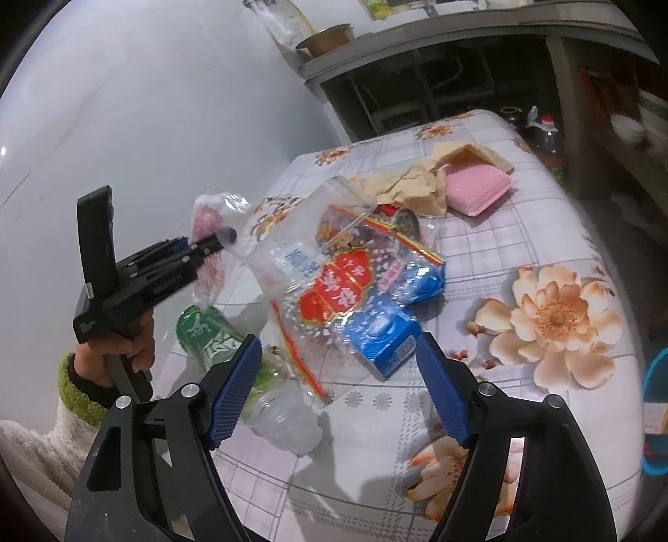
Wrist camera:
### What depth does the camera see the pink pack seen at (x=476, y=188) at, in cm? Use a full sentence.
From the viewpoint of this photo, the pink pack seen at (x=476, y=188) is 25.0 cm away.

### Does the photo show a wrapper?
Yep.

### Locate a red label with one point.
(x=334, y=284)

### Camera-to-green plastic bottle range, in cm? Use a full sentence.
The estimated depth of the green plastic bottle from the camera is 22.5 cm.

### I'm trying to figure out how much farther back pixel (x=225, y=126) is than pixel (x=387, y=487). Any idea, in cm? Use a full sentence.
How much farther pixel (x=225, y=126) is than pixel (x=387, y=487) from the camera: 40.8 cm.

### Looking at this photo, is pixel (x=452, y=282) or pixel (x=297, y=449) farther from where the picture was taken? Use a full sentence.
Between pixel (x=452, y=282) and pixel (x=297, y=449), the more distant from the lens is pixel (x=452, y=282).

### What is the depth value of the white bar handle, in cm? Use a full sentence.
No white bar handle in view, so I can't say.

